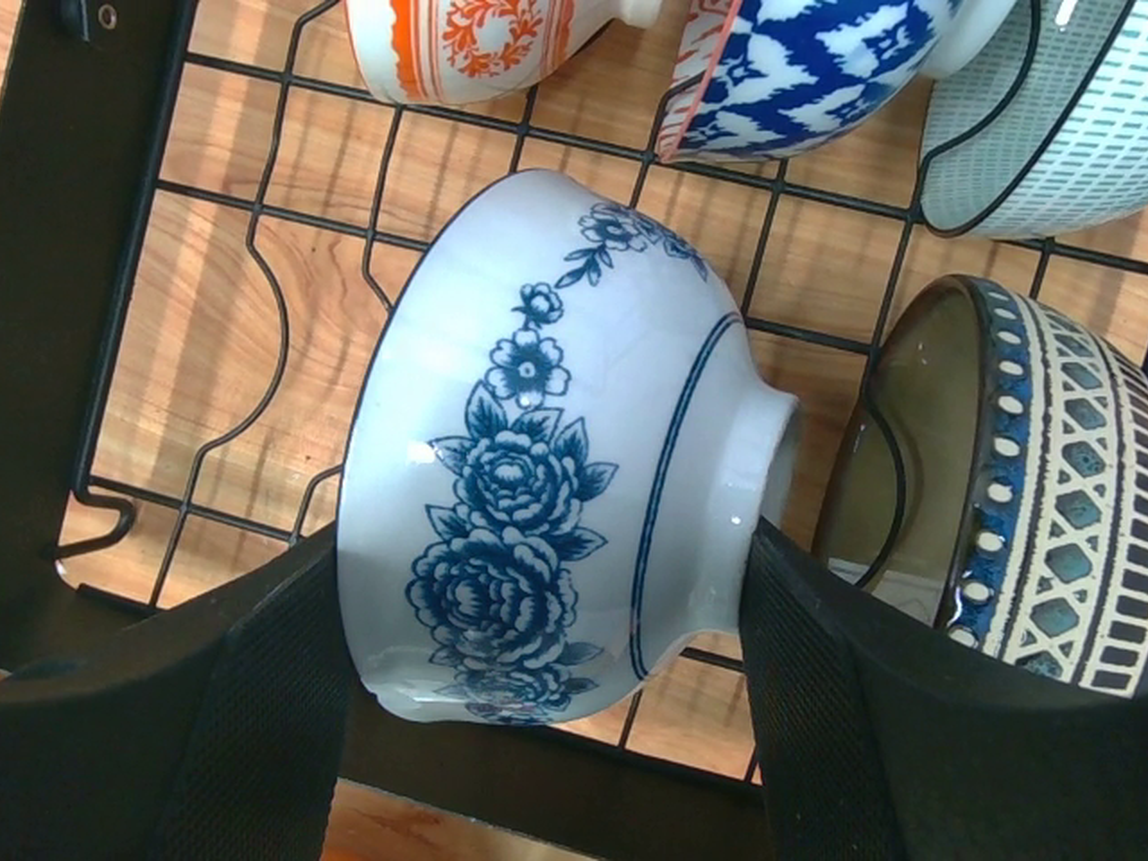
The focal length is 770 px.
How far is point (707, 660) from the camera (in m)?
0.231
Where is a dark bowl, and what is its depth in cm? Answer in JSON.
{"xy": [1053, 485], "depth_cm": 11.3}
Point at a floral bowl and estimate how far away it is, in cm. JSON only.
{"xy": [551, 411], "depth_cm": 11.1}
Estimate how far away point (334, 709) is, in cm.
11.8
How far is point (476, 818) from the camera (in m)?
0.174
